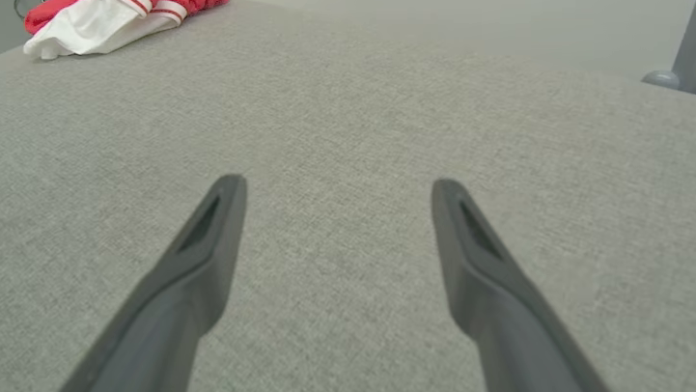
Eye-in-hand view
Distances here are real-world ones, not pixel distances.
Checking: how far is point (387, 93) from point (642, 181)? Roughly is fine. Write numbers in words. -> Six inches.
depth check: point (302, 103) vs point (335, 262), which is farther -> Point (302, 103).
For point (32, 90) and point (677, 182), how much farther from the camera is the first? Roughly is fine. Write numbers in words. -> Five inches.
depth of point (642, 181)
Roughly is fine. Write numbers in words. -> Nine inches.
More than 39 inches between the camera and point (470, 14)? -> No.
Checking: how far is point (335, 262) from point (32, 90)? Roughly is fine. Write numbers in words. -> Twelve inches.
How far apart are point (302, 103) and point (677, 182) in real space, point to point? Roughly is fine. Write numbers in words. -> Eight inches.
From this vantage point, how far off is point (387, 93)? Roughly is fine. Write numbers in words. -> Twelve inches.
